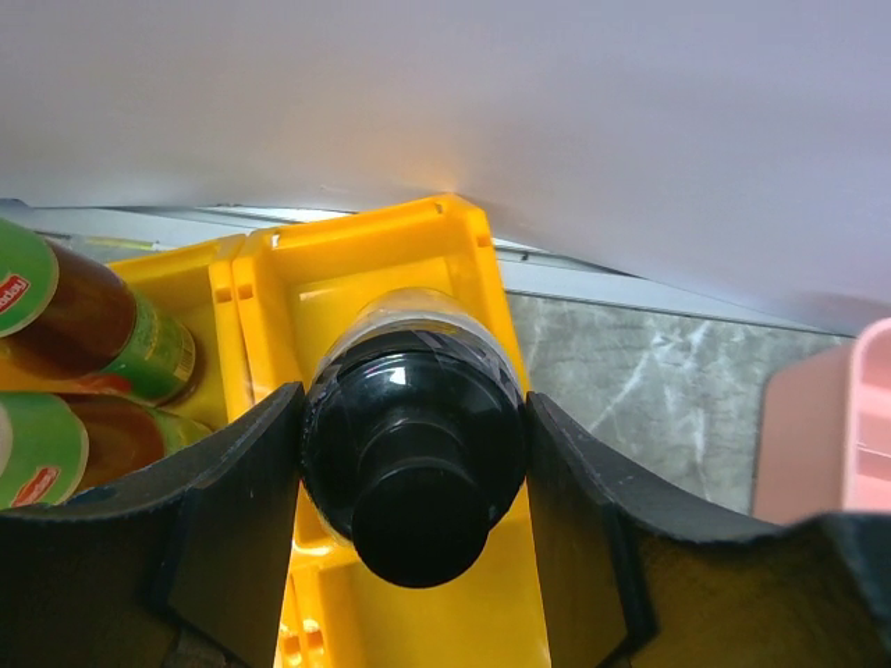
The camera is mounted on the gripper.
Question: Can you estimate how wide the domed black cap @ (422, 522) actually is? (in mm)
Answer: 24 mm

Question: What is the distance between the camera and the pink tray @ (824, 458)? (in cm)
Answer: 25.8 cm

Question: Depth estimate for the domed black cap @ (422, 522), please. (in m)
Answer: 0.100 m

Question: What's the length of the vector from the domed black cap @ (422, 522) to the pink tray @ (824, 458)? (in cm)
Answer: 24.6 cm

